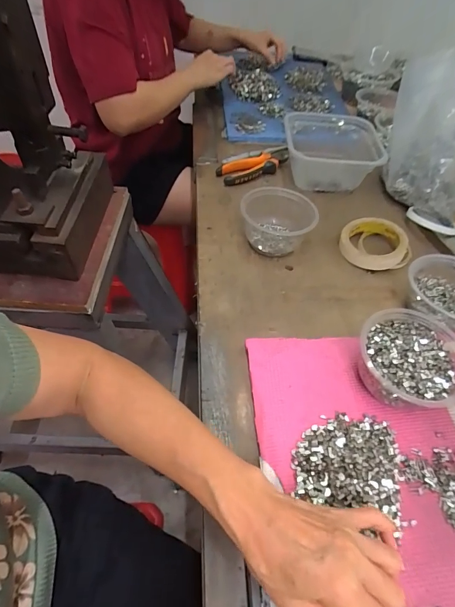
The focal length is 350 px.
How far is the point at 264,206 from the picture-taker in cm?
55.8

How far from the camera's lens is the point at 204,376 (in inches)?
16.40

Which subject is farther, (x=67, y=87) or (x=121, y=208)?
(x=67, y=87)

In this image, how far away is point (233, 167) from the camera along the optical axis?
2.176 feet

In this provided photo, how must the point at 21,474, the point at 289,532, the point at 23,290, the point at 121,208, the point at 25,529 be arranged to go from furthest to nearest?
1. the point at 121,208
2. the point at 23,290
3. the point at 21,474
4. the point at 25,529
5. the point at 289,532

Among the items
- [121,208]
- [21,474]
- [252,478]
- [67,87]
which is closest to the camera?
[252,478]

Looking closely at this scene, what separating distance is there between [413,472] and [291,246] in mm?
336

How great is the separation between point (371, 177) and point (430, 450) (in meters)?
0.50

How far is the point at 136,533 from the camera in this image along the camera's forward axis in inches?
19.15

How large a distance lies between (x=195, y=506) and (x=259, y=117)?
993 millimetres

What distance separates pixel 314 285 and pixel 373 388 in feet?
0.60

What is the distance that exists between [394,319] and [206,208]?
365 millimetres

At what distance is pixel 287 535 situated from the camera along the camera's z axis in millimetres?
256

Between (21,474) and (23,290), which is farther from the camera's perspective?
(23,290)

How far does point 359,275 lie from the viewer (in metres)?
0.54

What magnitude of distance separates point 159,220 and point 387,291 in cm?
60.0

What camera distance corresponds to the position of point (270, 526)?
0.856 ft

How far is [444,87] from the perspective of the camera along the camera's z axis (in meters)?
0.57

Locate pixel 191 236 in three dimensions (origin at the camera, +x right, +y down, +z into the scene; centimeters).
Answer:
(-13.6, -25.3, 132.2)

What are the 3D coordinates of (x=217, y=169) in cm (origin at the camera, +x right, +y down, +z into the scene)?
(-1.9, -25.2, 66.3)

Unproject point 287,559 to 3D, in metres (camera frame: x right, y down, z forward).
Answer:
(0.042, 0.179, 0.246)

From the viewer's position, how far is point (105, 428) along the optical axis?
0.33m

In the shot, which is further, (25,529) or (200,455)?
(25,529)
